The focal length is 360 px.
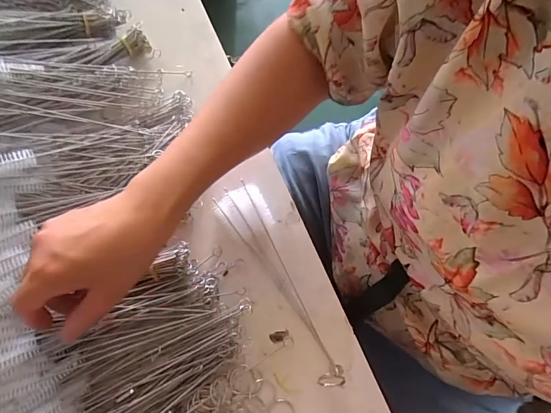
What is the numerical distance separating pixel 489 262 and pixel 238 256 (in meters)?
0.219

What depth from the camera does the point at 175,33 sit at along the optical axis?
44.5cm

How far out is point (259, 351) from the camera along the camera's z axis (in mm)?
339

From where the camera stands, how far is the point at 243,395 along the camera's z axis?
0.326 metres

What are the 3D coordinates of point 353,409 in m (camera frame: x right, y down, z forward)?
(0.070, 0.181, 0.327)

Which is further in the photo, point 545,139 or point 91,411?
point 91,411

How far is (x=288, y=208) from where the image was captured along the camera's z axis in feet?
1.263

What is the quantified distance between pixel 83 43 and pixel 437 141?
384mm

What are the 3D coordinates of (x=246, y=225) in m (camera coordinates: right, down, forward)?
(-0.029, 0.019, 0.360)

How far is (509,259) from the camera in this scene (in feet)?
0.731

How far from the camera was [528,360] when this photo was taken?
0.762 feet

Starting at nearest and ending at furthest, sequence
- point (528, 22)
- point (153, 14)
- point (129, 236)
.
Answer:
point (528, 22), point (129, 236), point (153, 14)

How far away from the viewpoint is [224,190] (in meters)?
0.366

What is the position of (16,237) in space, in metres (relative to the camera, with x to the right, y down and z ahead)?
(-0.214, 0.025, 0.295)

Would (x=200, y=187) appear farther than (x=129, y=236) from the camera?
Yes

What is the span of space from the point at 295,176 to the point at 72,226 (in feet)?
0.833

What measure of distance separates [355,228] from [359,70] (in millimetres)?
174

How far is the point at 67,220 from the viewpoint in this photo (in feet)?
0.842

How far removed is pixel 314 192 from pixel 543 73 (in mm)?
285

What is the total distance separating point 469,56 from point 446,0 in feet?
0.118

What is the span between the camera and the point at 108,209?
26.1 cm

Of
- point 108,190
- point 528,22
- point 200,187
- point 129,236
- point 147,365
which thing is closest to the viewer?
point 528,22

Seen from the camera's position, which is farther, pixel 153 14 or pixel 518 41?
pixel 153 14
